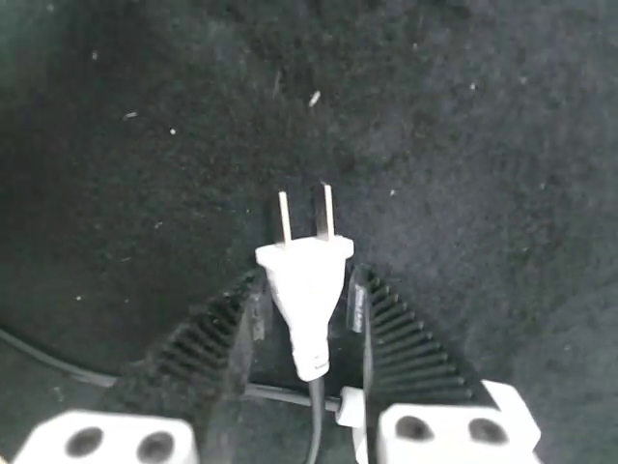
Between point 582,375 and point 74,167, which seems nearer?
point 74,167

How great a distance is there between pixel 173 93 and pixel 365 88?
0.153ft

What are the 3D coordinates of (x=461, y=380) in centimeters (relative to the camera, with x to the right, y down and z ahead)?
(3.1, 3.1, 8.8)

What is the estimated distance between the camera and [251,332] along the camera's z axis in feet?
0.380

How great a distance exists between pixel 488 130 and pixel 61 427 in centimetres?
11.1

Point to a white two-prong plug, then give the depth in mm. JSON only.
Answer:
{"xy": [302, 287], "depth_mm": 116}

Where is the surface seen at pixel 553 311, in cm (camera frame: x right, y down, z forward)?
(7.5, 2.6, 13.2)

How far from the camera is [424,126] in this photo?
110 millimetres

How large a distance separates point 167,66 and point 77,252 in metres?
0.058

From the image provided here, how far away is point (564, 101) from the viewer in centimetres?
10.8

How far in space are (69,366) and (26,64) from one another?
91mm

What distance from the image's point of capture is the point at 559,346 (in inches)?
5.37

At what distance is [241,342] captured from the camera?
0.106 meters

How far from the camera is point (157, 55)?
0.104 meters

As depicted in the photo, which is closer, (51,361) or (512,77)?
(512,77)

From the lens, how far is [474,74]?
0.345 ft

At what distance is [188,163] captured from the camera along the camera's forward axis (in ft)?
0.374

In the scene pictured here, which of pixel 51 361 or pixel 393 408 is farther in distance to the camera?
pixel 51 361
